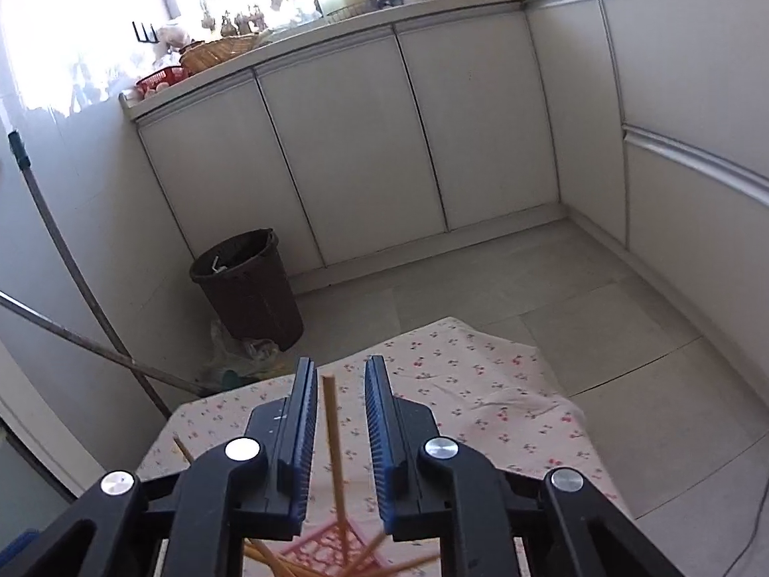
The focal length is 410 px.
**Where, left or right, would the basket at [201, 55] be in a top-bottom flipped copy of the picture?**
left

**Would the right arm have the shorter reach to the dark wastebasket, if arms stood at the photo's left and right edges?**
no

